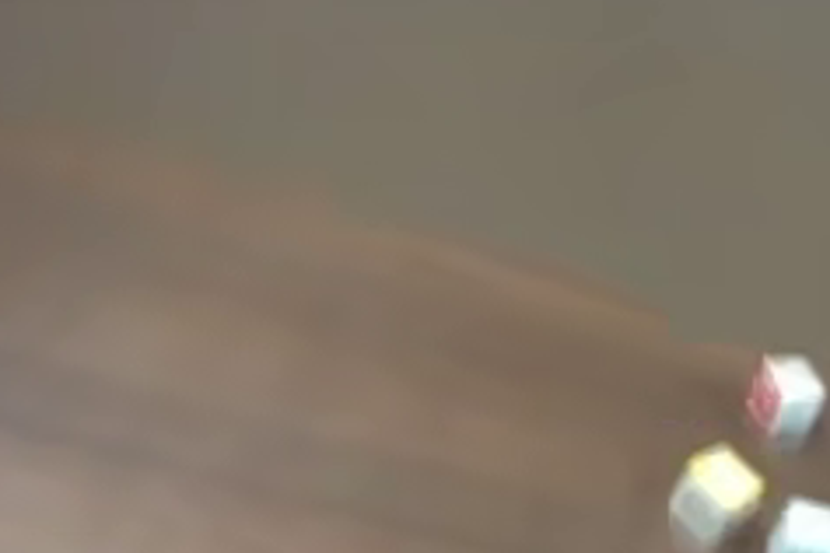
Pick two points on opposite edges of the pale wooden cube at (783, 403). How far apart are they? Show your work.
Physical span ~ 5.1 cm
Edges: (768, 443), (802, 358)
Span in pixels = sqrt((802 - 768)**2 + (443 - 358)**2) = 92 px
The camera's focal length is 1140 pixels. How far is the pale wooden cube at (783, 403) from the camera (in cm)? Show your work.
Depth = focal length * physical span / span in pixels = 1140 * 5.1 / 92 = 63.2 cm
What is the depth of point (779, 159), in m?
0.633
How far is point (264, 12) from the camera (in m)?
0.628
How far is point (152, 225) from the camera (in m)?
0.635
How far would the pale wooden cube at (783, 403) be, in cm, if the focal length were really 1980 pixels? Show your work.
Depth = focal length * physical span / span in pixels = 1980 * 5.1 / 92 = 109.8 cm
